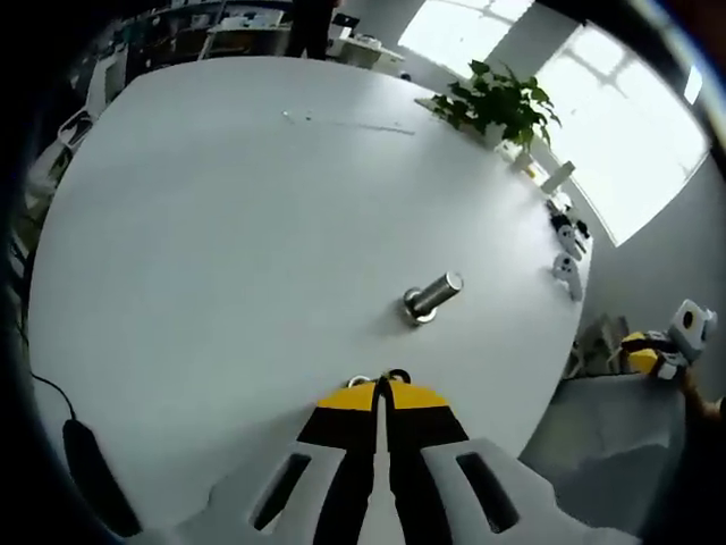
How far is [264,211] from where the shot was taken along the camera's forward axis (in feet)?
0.73

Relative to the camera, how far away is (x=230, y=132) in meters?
0.26

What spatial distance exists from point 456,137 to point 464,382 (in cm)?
68.9

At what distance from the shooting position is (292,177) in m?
0.26

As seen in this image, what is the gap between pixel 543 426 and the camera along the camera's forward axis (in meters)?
0.23

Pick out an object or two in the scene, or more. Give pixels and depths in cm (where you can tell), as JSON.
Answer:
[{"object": "small metal washer", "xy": [394, 374]}, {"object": "short threaded metal stud", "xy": [431, 298], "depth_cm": 20.0}, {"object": "white table", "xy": [227, 228], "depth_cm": 19.5}]

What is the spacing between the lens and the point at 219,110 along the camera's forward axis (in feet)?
0.90

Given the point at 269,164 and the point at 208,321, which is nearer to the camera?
the point at 208,321

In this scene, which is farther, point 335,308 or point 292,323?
point 335,308

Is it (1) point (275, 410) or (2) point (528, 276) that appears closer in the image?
(1) point (275, 410)

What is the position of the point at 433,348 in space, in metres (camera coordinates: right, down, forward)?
(0.056, 0.070, 0.227)

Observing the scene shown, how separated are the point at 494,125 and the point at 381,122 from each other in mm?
454

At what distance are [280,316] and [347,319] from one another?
58 millimetres

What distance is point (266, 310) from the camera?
0.586ft

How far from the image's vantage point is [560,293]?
1.420ft

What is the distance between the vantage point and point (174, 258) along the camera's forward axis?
0.16 meters

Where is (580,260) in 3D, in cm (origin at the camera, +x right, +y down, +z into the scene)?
(69.4, -5.7, 60.4)

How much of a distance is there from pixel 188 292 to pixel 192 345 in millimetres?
45
